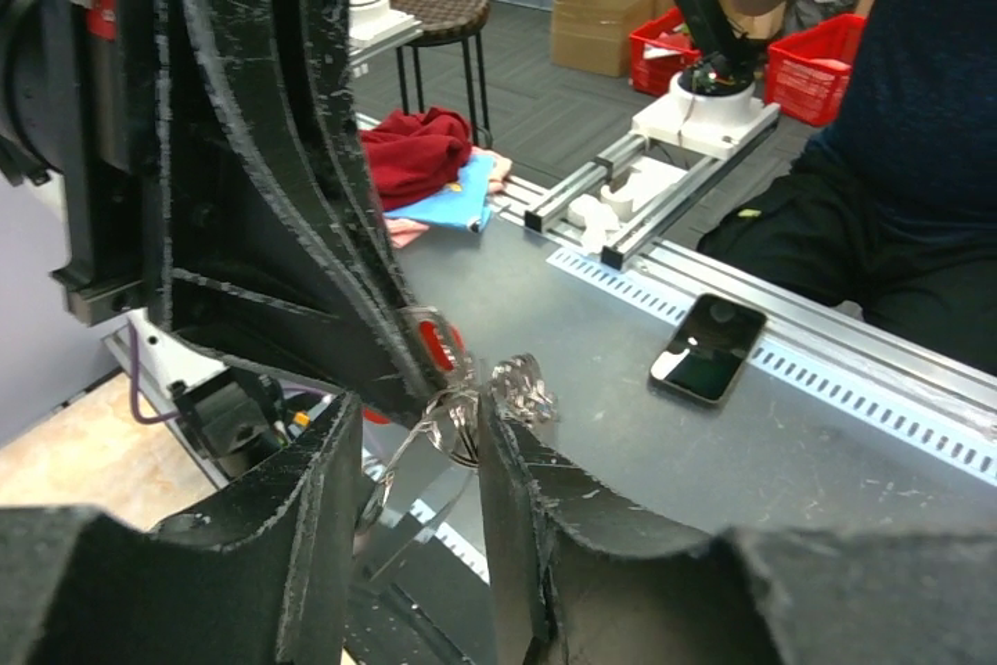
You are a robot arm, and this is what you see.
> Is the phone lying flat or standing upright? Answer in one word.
Flat
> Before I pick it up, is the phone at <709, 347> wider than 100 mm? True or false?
false
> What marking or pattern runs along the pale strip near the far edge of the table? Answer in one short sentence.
It has a row of evenly spaced dark slots.
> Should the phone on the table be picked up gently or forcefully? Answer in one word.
Gently
